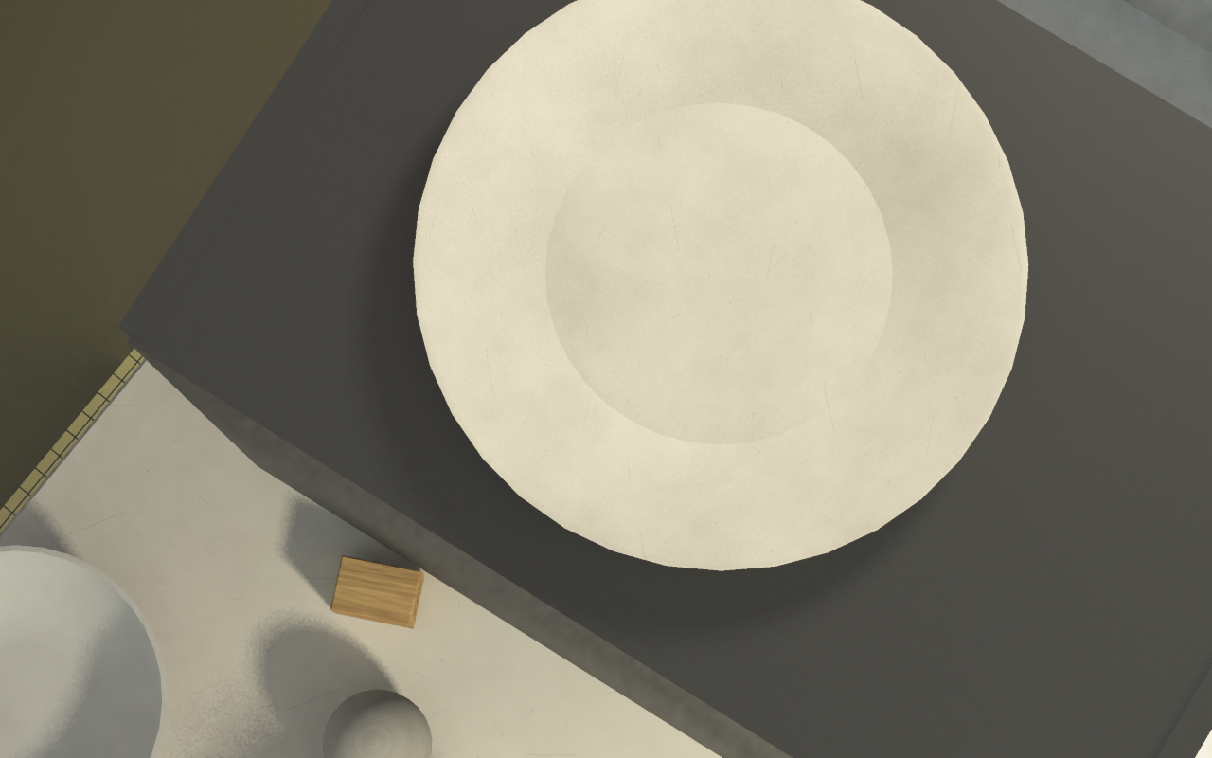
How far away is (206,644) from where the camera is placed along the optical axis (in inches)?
58.39

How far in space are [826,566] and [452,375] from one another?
0.533 feet

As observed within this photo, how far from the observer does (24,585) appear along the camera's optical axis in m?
1.471

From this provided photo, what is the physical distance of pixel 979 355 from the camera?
1.071m

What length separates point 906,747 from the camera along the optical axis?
1067mm

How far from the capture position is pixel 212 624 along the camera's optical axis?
1.485m

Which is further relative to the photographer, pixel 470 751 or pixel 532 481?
pixel 470 751

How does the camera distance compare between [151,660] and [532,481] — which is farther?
[151,660]

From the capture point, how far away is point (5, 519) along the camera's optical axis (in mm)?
2153

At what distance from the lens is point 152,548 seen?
1.491 meters

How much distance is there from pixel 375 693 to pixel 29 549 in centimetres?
19.6

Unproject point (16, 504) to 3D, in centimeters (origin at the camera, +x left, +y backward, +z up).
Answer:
(45.7, -215.5, -9.7)

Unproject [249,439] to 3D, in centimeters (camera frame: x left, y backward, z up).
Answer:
(16.1, -125.4, -2.7)

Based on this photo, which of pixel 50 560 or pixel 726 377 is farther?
pixel 50 560

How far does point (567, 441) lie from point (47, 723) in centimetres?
51.4

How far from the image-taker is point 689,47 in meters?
1.096

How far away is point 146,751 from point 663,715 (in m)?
0.270
